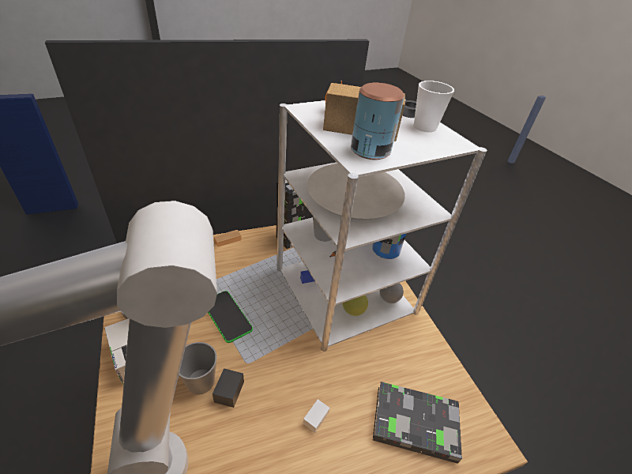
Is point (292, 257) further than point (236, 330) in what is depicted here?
Yes

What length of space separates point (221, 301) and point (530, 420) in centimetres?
134.5

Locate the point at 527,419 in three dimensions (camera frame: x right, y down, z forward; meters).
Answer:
(0.850, 0.736, 1.519)

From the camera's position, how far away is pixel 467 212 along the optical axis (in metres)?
2.576

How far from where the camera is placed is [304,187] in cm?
88.0

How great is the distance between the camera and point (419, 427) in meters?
0.797

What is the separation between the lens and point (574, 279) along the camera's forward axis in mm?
2160

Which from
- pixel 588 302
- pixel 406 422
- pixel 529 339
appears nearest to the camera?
pixel 406 422

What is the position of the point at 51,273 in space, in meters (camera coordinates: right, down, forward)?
(-0.257, 0.036, 0.368)

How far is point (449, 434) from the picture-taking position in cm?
79.2

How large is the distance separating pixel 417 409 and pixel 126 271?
713mm

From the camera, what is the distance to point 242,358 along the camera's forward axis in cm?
91.4

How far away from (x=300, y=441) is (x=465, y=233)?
1.942m

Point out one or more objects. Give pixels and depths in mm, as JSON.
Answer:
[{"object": "cup", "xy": [198, 366], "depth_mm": 871}, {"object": "block", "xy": [227, 238], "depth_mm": 1202}, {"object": "plate", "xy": [368, 197], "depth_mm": 864}, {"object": "can", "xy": [376, 120], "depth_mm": 612}]

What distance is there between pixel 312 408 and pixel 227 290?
415 millimetres

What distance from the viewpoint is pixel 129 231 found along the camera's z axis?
1.284 feet

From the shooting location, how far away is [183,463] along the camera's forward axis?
706mm

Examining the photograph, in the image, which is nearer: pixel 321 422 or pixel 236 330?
pixel 321 422
